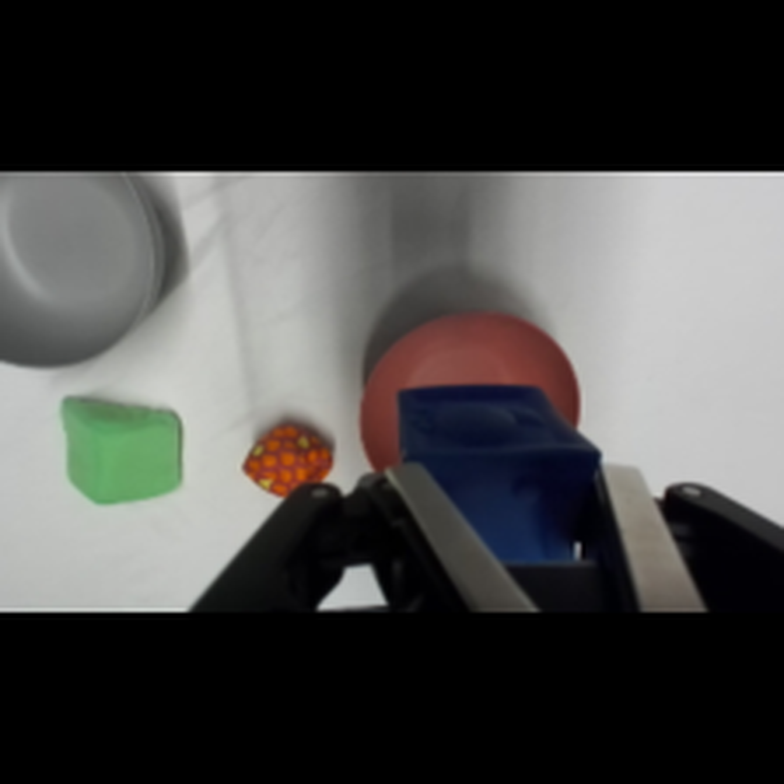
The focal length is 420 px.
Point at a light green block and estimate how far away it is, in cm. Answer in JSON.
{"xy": [117, 453], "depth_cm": 34.8}
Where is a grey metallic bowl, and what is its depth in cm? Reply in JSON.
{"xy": [82, 264], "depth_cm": 33.9}
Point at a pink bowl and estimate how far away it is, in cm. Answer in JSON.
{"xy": [470, 348], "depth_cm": 37.5}
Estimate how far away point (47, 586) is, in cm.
43.7
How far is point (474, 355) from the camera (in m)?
0.377
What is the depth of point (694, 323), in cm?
38.4
